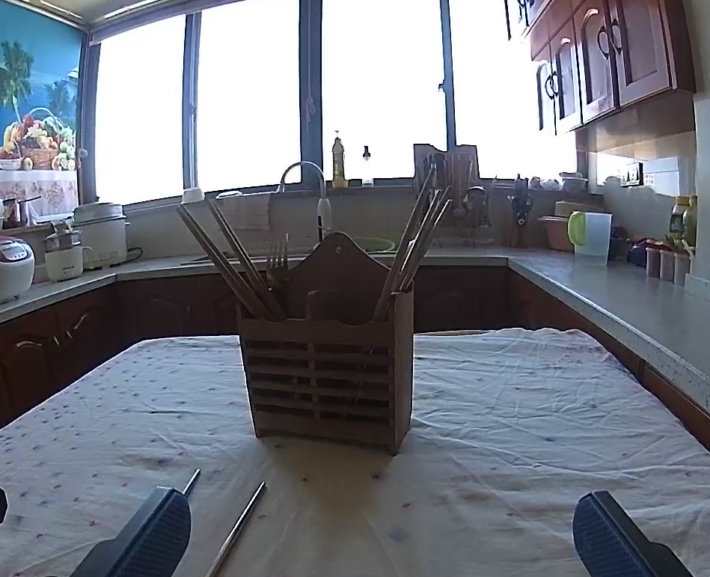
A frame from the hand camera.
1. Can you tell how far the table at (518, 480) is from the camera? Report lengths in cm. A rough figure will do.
32 cm
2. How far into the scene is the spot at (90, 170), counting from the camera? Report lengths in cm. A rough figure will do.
230 cm
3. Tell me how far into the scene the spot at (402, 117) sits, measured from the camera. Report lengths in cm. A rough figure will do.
212 cm
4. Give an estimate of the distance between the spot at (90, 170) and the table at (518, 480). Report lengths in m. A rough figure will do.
2.72 m
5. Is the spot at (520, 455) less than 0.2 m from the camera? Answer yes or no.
no
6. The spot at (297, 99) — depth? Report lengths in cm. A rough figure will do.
218 cm
